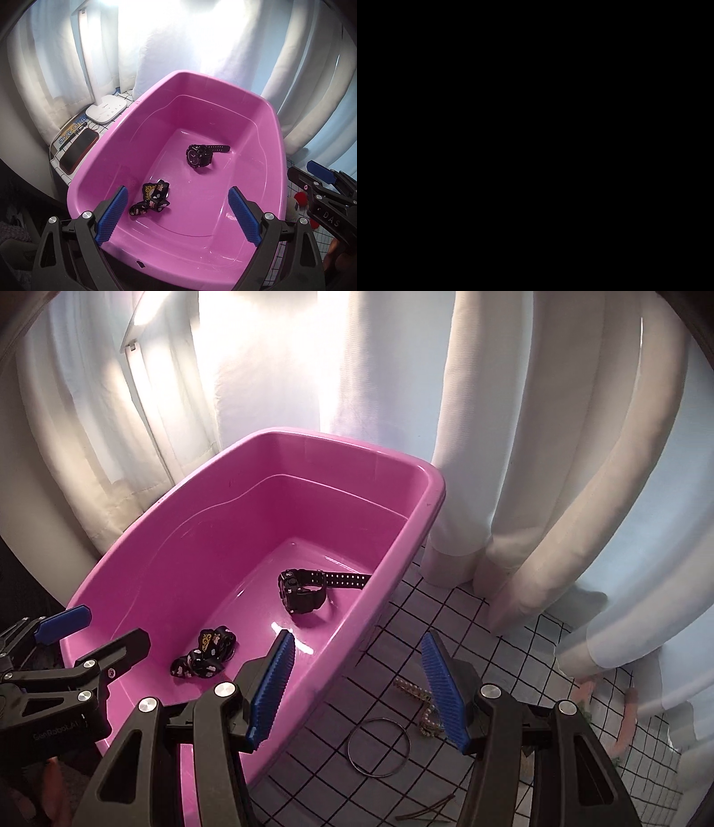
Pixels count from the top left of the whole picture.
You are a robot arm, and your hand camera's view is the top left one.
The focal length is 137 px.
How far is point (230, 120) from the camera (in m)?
0.327
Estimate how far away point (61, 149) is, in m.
0.336
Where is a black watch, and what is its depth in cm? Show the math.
Pixel: (199, 155)
Opposite edges: (208, 145), (208, 165)
Apparent span = 165 - 145 = 20 px
Real span ≈ 4.8 cm
Distance from the camera = focal length * real span / apparent span = 137 * 4.8 / 20 = 32.9 cm
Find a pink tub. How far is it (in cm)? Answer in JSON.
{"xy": [275, 125], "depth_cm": 20.7}
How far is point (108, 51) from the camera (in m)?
0.368
